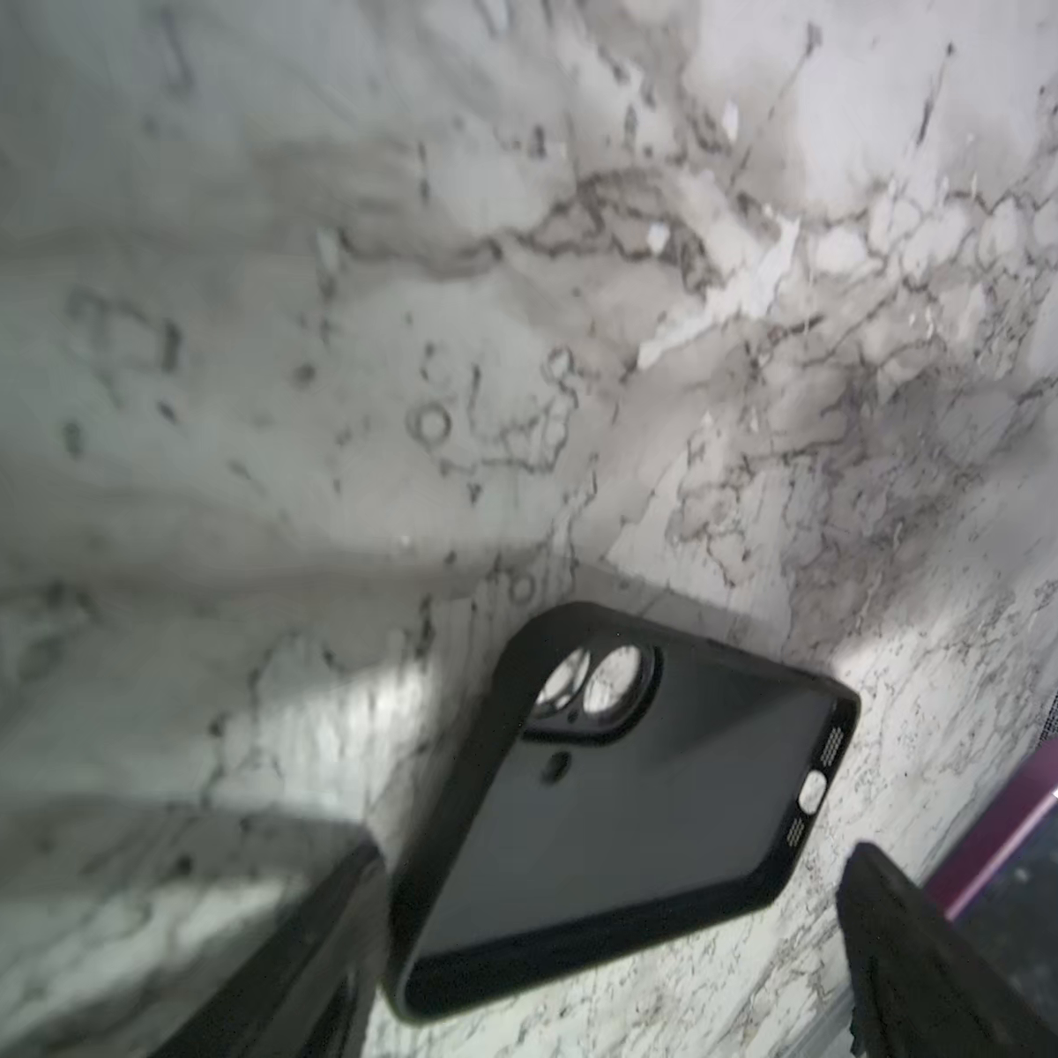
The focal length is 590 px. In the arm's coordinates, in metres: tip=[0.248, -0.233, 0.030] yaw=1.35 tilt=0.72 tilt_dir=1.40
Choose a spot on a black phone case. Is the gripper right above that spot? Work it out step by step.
Black phone case: at (569, 765)
Where the gripper would land: (514, 789)
Error right in the image: about 0.013 m
Error up in the image: about -0.002 m
Image right, in the arm's axes = (cos(yaw), sin(yaw)) = (cos(1.35), sin(1.35)) = (0.219, 0.976)
Image up, in the arm's axes = (-sin(yaw), cos(yaw)) = (-0.976, 0.219)
Move = error right * image right + error up * image up = 0.013 * (0.219, 0.976) + (-0.002) * (-0.976, 0.219) = (0.005, 0.012) m
Target = tip + move = (0.248, -0.233) + (0.005, 0.012) = (0.253, -0.221) m
Length of the move = sqrt(0.005^2 + 0.012^2) = 0.013 m
Lined up (within 0.02 m)? 0.013 < 0.02, so yes
